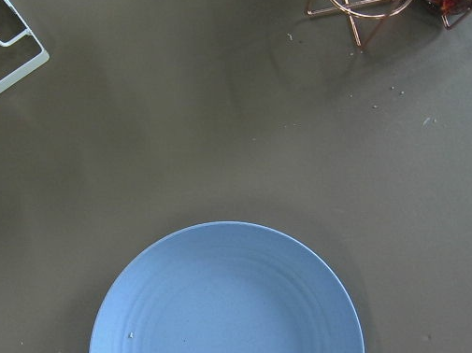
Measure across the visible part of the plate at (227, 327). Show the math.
Actual size ≈ 21.8 cm
Opposite edges: (94, 324), (359, 324)
Size in the image = 359 - 94 = 265 px
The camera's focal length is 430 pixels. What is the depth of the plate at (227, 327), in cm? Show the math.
Depth = focal length · actual size / size in the image = 430 · 21.8 / 265 = 35.4 cm
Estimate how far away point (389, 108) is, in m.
0.408
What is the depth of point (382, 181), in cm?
40.1
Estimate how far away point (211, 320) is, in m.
0.381
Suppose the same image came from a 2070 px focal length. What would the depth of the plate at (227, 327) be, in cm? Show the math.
Depth = focal length · actual size / size in the image = 2070 · 21.8 / 265 = 170.3 cm
